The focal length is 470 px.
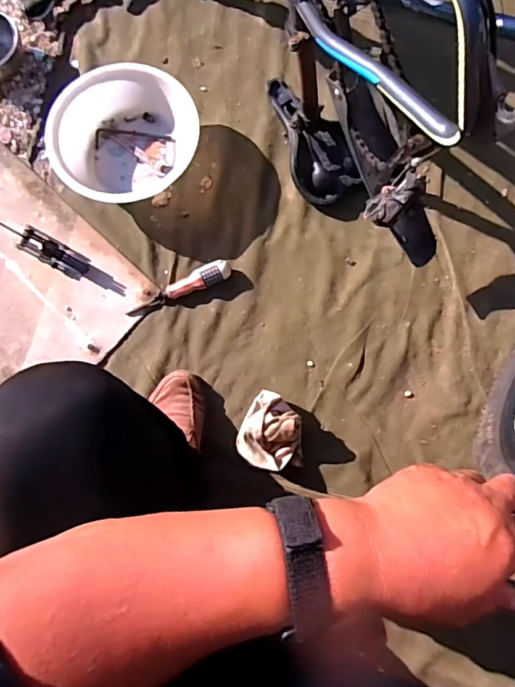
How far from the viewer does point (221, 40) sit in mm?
870

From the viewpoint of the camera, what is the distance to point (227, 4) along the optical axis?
0.872 m

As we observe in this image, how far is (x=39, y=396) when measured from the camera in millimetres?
324

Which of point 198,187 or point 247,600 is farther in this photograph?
point 198,187

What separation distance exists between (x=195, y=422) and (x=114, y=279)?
0.290m

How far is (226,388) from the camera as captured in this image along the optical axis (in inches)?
31.96

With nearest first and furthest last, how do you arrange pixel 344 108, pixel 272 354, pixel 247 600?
pixel 247 600, pixel 344 108, pixel 272 354

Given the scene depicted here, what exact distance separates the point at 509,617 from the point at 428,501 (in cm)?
75.0

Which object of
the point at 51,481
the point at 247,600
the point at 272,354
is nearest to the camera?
the point at 247,600

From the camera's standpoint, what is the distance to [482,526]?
0.271m

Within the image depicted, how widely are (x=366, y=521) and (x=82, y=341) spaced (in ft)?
2.182

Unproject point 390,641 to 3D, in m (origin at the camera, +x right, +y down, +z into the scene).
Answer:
(0.198, 0.441, 0.704)

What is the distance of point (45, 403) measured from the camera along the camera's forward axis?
32.2 cm

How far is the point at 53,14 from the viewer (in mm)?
891

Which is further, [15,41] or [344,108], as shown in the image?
[15,41]

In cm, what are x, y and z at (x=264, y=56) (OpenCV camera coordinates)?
(1.4, -53.5, 86.1)

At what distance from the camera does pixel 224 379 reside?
2.669 feet

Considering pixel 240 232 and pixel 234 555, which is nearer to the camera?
pixel 234 555

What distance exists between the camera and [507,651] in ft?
2.687

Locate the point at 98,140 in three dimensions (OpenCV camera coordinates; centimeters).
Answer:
(-28.6, -36.5, 84.9)

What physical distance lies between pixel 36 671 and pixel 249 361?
0.610m

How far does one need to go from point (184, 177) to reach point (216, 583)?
0.741m

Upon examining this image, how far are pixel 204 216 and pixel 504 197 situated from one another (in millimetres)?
545
